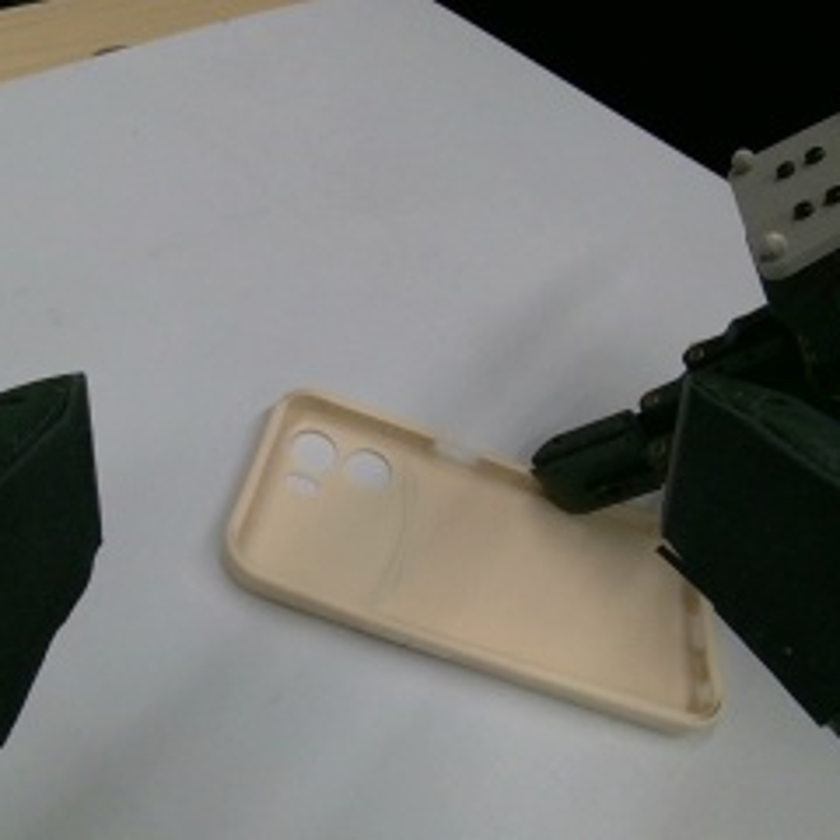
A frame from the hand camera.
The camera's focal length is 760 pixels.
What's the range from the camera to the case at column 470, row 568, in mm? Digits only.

262

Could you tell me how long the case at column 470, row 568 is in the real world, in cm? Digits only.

17.1

